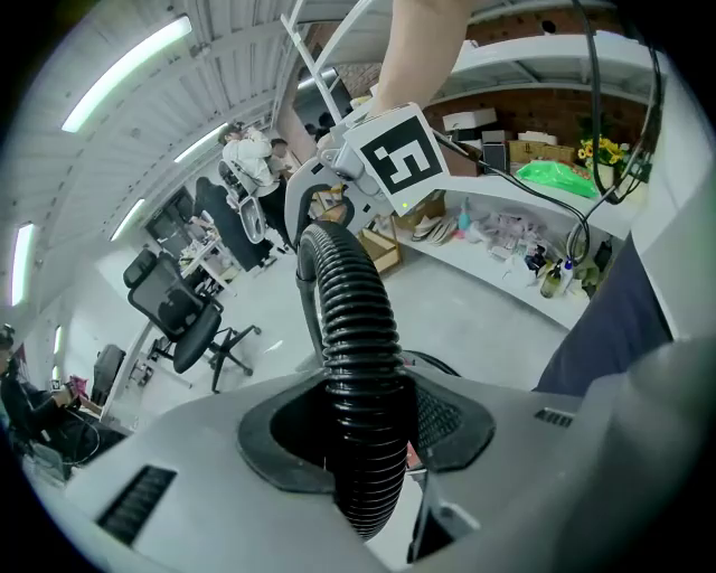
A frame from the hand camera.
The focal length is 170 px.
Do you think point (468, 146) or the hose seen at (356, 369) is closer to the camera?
It's the hose seen at (356, 369).

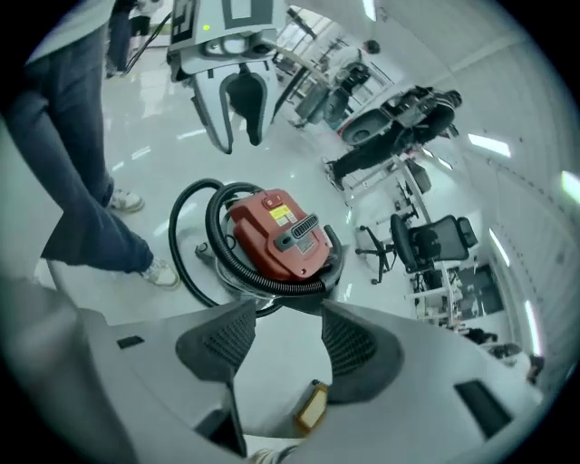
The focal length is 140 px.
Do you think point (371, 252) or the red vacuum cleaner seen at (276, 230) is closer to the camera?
It's the red vacuum cleaner seen at (276, 230).

